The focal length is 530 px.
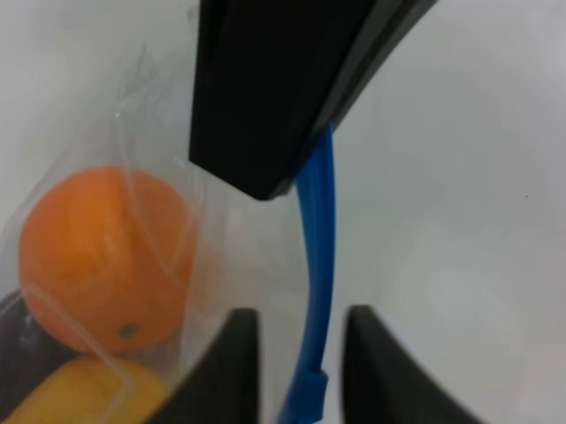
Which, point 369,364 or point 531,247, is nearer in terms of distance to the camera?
point 369,364

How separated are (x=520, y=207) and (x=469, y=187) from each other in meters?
0.02

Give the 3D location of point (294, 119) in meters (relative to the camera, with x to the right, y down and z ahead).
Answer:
(0.001, -0.016, 0.088)

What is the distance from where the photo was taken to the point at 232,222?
0.25 meters

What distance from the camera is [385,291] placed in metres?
0.22

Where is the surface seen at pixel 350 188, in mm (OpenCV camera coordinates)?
(28, -12, 239)

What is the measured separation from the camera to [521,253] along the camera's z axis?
8.23 inches

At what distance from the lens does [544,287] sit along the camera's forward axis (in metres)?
0.20

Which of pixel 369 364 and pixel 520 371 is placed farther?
pixel 520 371

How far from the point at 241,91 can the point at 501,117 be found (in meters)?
0.17

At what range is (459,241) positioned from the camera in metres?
0.22

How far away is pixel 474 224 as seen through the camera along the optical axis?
8.57 inches

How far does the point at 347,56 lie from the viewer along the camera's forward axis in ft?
0.26

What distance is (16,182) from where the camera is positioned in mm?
313

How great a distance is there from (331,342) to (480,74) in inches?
5.20

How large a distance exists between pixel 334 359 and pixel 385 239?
5.4 cm

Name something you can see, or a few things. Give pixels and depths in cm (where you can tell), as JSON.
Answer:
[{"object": "black block", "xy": [265, 87]}, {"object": "bag", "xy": [222, 256], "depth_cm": 24.7}, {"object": "round orange", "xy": [102, 253], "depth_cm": 21.3}]

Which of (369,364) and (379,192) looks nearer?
(369,364)
